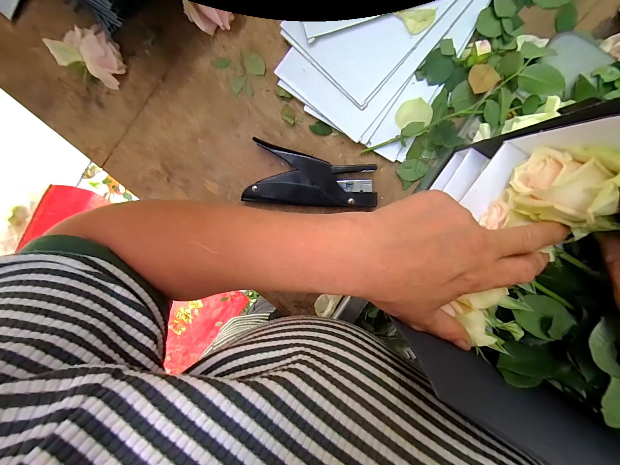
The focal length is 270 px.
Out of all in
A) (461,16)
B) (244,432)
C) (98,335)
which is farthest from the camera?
(461,16)

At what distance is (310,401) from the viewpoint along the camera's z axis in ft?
0.43

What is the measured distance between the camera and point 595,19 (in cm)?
28.9

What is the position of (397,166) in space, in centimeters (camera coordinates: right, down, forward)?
(10.4, -7.9, 32.3)

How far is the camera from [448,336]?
20.1 centimetres

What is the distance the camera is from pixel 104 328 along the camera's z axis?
143 mm

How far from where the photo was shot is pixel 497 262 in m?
0.18

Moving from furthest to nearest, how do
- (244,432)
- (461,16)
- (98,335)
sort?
(461,16)
(98,335)
(244,432)

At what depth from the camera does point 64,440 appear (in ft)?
0.29

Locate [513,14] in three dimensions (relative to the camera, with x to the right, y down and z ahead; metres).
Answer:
(0.217, -0.233, 0.289)

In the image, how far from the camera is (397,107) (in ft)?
1.00

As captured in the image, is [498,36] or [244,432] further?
[498,36]

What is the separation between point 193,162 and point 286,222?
0.21 meters

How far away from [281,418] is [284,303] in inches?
9.19

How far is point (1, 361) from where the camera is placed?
110 millimetres

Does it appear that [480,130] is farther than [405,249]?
Yes

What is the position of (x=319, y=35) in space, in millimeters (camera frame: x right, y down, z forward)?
(10, -207, 285)

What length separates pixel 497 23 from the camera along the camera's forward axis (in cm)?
28.8

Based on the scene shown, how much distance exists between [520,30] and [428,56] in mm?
101

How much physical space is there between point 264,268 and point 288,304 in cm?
18.9

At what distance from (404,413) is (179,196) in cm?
32.1

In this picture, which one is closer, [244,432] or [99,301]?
[244,432]
